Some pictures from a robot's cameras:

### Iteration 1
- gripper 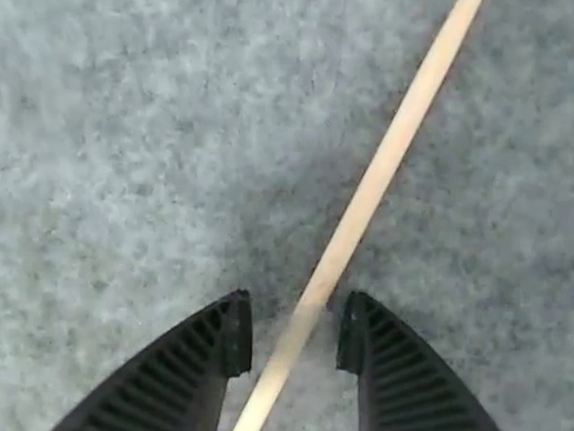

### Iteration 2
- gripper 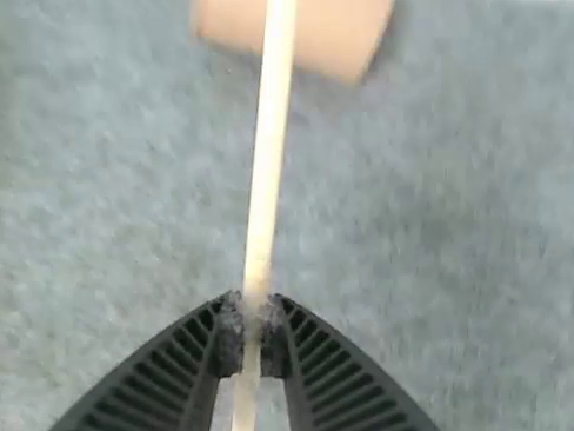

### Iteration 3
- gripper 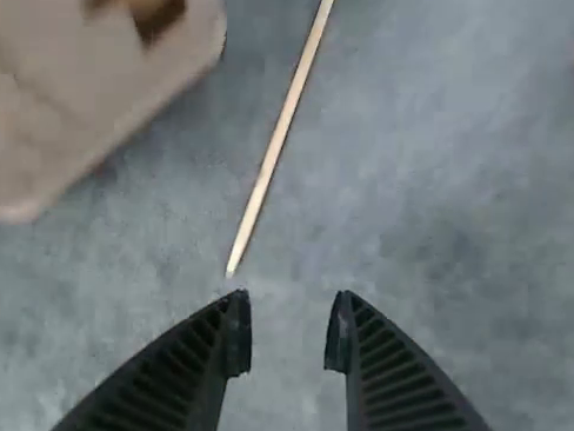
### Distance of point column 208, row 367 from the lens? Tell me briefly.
About 106 mm from the camera.

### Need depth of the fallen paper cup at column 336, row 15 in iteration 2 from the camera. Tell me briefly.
259 mm or so.

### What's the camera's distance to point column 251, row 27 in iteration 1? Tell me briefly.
140 mm.

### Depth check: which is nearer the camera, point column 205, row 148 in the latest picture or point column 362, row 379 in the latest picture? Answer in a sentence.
I'd say point column 362, row 379 in the latest picture.

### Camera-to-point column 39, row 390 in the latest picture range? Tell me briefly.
Depth: 246 mm.

